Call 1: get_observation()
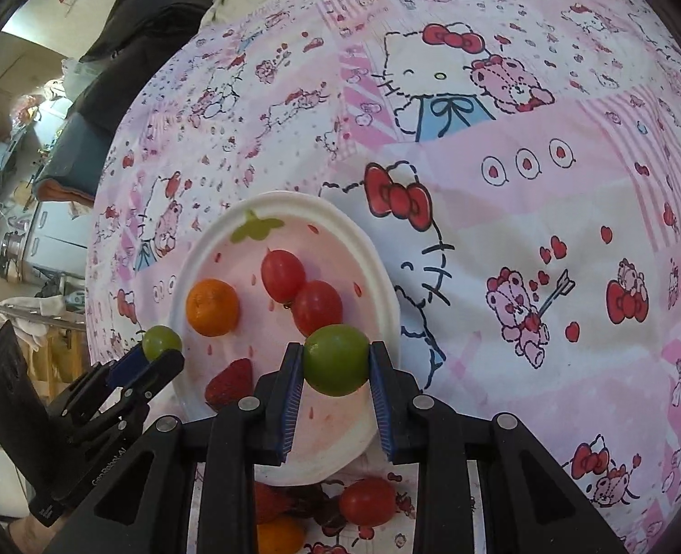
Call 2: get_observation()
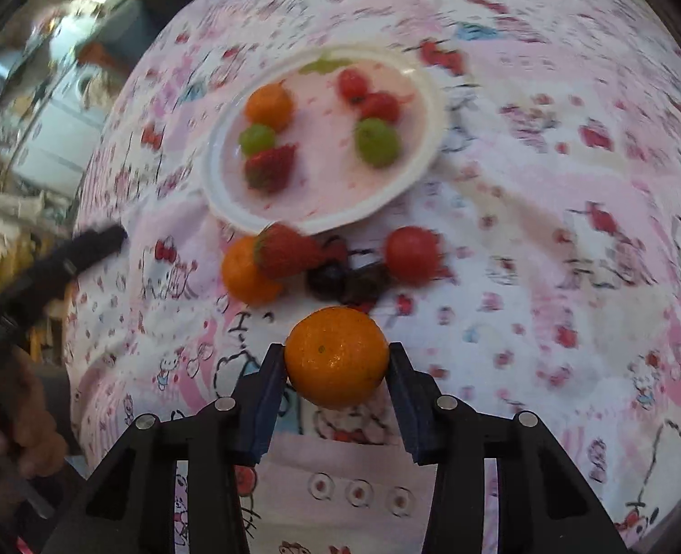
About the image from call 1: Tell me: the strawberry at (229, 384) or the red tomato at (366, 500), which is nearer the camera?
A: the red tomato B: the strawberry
A
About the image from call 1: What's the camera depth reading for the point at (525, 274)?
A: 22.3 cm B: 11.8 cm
B
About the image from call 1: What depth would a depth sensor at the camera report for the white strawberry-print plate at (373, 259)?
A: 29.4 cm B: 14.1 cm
B
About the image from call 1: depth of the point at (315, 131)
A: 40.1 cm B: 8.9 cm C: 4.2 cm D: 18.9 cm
D
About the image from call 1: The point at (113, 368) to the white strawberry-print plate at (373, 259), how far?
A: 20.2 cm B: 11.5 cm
A
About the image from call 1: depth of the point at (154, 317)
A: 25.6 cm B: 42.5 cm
A
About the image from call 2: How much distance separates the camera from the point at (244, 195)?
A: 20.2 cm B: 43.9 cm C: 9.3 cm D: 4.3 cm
A
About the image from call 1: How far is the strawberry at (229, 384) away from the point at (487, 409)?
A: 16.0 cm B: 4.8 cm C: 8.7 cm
A
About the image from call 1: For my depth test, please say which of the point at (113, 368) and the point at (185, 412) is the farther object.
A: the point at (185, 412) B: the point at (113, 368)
A
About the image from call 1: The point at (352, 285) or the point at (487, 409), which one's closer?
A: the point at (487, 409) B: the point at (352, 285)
A
